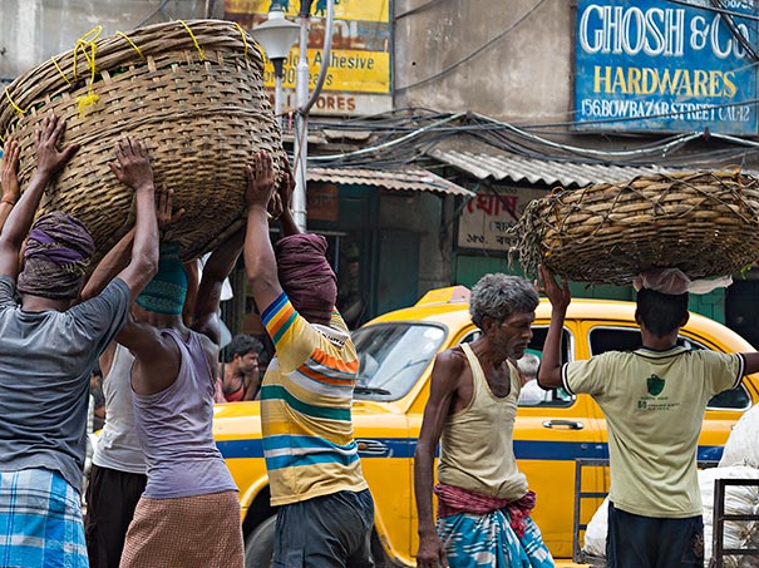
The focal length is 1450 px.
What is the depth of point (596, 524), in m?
7.34
